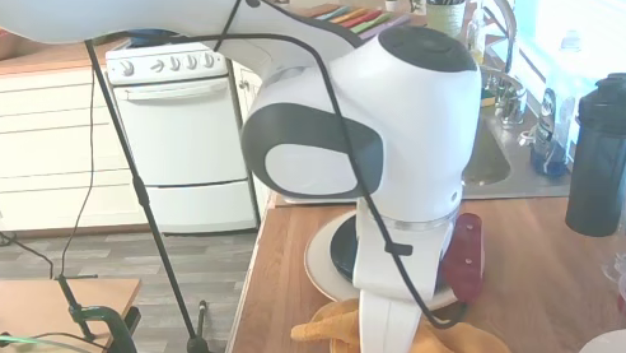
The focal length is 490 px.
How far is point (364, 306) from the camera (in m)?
0.404
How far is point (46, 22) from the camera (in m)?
0.329
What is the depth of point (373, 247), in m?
0.402
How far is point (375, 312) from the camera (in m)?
0.402
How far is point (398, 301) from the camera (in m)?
0.398
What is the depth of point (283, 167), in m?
0.369
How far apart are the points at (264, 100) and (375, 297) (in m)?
0.182
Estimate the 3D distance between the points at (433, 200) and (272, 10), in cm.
21.6
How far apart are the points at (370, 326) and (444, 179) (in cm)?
13.7
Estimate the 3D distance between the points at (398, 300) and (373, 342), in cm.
4.7
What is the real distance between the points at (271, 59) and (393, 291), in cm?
23.1
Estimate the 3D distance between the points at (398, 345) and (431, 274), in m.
0.071
